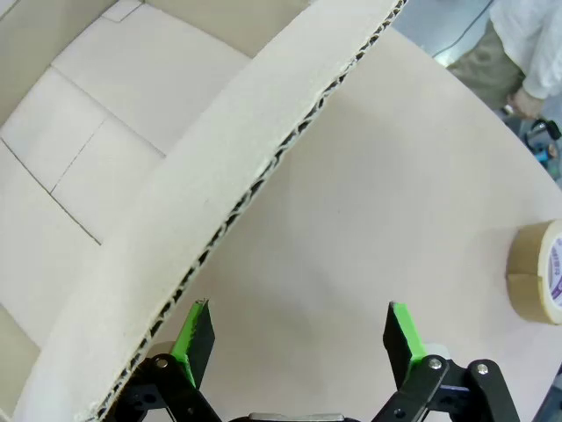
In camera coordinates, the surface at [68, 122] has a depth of 25.1 centimetres.
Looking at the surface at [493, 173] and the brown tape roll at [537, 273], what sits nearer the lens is the brown tape roll at [537, 273].
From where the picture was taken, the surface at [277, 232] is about 25.8 centimetres away.
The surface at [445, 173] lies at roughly 28.5 centimetres from the camera.
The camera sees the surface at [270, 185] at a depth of 26.3 centimetres.
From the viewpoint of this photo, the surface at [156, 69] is 26.9 centimetres away.
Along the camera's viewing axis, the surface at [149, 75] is 26.8 centimetres out.
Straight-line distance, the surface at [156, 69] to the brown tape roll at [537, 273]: 41.9 centimetres.
